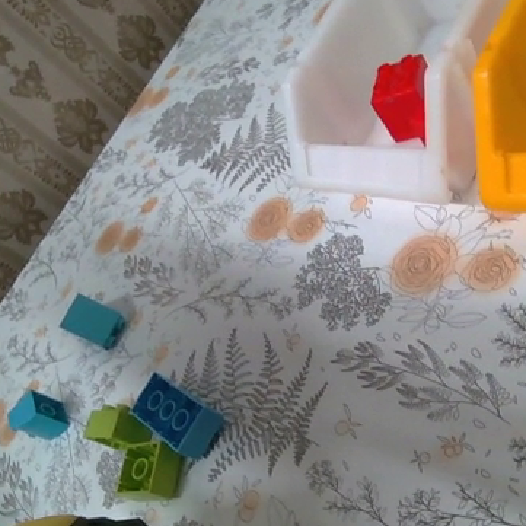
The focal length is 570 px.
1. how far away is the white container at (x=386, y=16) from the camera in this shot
around 39.2cm
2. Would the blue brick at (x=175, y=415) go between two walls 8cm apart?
yes
